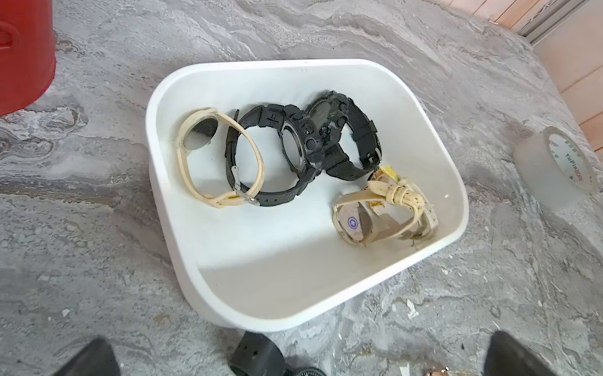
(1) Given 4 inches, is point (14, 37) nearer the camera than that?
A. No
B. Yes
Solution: A. No
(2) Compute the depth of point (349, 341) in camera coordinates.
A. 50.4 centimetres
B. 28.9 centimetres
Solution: B. 28.9 centimetres
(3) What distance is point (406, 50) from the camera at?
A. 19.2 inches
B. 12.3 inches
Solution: A. 19.2 inches
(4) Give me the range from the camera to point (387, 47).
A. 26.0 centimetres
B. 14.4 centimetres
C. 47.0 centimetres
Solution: C. 47.0 centimetres
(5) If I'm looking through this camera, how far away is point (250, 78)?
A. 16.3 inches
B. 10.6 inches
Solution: B. 10.6 inches
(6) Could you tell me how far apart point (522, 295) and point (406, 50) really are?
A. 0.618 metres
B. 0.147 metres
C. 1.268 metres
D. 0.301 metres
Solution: D. 0.301 metres
